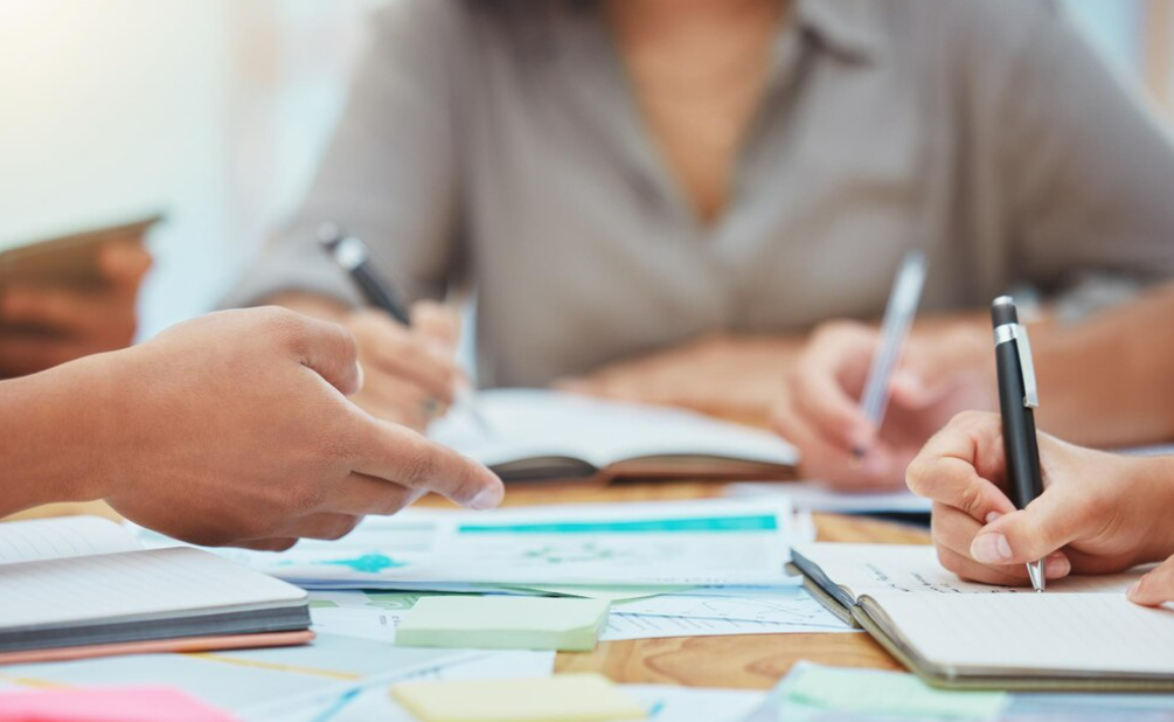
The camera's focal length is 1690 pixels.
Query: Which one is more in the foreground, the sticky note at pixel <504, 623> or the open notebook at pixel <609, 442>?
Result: The sticky note.
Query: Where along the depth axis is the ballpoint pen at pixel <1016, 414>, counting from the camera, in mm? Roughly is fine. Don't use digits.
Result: Seven hundred twenty-two millimetres.
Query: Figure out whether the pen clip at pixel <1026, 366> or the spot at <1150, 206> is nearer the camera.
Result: The pen clip at pixel <1026, 366>.
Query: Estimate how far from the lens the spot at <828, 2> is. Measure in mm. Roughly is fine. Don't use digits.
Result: One thousand five hundred eighty-six millimetres.
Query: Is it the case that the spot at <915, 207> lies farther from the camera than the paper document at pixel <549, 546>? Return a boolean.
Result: True
